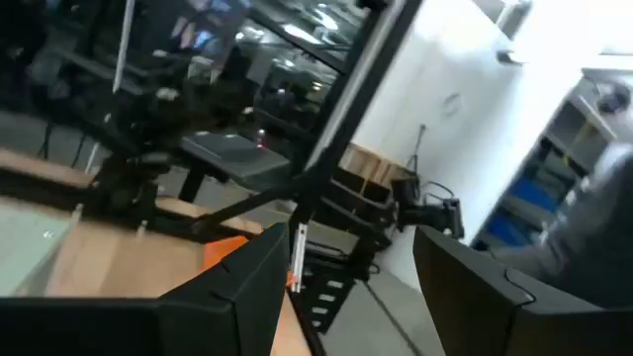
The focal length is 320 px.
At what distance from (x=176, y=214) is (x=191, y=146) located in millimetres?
219

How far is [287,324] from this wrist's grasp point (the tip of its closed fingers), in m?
0.525

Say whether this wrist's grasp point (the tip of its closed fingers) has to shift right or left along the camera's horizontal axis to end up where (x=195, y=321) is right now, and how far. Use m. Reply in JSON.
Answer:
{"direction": "left", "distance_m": 0.027}

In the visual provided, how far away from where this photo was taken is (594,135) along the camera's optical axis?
2830 millimetres

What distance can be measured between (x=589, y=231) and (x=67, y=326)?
100.1 cm

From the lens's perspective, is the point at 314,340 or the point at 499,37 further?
the point at 499,37

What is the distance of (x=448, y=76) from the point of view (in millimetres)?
2444

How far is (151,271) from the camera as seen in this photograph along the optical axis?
1.758ft

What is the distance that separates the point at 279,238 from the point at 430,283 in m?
0.046

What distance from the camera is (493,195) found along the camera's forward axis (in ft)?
9.180

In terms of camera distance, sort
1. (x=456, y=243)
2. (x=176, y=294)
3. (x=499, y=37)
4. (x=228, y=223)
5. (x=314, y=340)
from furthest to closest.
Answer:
(x=499, y=37)
(x=228, y=223)
(x=314, y=340)
(x=456, y=243)
(x=176, y=294)

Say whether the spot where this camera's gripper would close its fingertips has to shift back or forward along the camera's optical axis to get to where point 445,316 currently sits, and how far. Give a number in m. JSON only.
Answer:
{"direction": "back", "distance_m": 0.025}

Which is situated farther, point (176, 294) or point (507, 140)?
point (507, 140)

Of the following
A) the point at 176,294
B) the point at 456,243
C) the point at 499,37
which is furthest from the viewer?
the point at 499,37

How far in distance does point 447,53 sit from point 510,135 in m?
0.940

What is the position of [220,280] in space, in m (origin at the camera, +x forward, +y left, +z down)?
(0.067, 0.021, 0.020)

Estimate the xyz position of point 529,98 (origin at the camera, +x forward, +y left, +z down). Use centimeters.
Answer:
(263.3, -174.9, -70.2)

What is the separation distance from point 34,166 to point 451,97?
2552 mm

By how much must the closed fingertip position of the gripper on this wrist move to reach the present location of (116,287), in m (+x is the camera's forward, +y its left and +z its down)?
(0.361, 0.311, 0.136)

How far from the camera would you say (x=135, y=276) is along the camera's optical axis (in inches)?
19.93

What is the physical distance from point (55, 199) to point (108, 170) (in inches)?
4.33

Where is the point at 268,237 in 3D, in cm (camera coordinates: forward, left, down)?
(9.1, 1.4, 1.6)

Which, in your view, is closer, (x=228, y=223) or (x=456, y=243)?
(x=456, y=243)

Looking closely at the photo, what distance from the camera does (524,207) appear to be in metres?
2.902

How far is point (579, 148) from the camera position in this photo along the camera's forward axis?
9.367ft

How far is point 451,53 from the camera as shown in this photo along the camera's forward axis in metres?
2.383

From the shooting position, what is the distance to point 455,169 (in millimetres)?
2683
